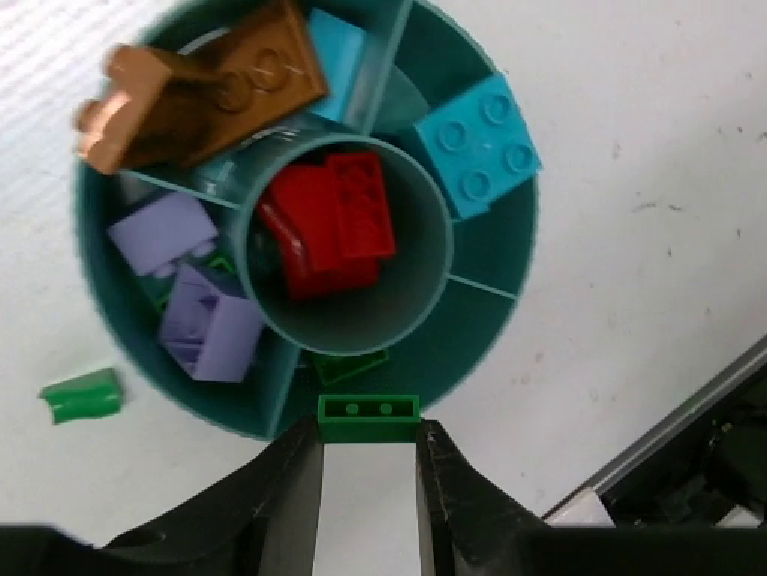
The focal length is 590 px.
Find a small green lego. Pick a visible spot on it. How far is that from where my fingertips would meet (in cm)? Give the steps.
Where the fingertips would meet: pixel (369, 432), depth ≈ 14.9 cm
Small green lego: pixel (367, 419), depth ≈ 14.1 cm
Forward = object depth - fingertip depth = 14.1 - 14.9 = -0.8 cm
Right of the fingertips ≈ 0.0 cm
Down from the fingertips ≈ -0.4 cm
Total distance = √(forward² + right² + down²) = √((-0.8)² + 0.0² + (-0.4)²) = 0.9 cm
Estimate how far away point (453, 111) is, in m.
0.177
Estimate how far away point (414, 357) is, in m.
0.254
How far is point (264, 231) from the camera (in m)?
0.196
